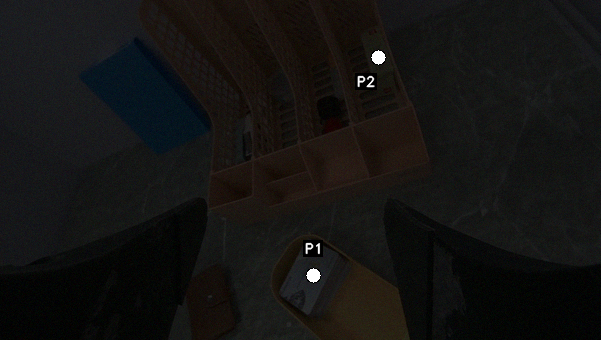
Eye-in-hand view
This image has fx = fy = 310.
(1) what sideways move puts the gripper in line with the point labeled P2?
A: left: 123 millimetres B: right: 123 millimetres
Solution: B
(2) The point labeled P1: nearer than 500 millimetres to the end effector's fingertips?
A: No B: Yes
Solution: B
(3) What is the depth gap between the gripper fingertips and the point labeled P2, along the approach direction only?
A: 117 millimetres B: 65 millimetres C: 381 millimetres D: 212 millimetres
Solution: C
